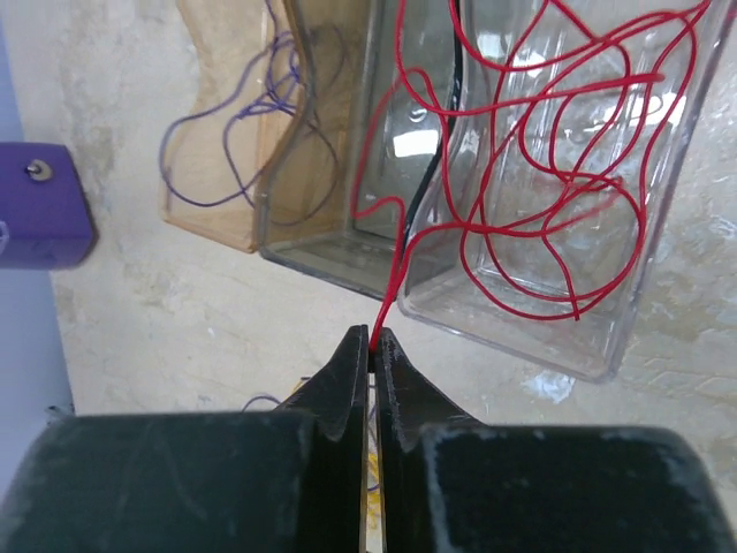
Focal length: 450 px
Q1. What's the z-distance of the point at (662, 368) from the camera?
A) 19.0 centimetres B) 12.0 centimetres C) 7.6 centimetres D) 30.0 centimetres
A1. A

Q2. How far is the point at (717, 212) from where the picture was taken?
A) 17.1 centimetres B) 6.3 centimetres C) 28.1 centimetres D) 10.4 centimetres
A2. A

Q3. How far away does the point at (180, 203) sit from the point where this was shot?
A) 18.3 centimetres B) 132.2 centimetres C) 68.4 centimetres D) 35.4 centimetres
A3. D

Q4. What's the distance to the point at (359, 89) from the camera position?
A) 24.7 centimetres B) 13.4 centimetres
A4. A

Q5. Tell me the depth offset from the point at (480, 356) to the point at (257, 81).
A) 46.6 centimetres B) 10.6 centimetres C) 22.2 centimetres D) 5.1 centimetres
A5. D

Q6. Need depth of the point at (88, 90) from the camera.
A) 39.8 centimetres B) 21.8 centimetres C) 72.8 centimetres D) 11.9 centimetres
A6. A

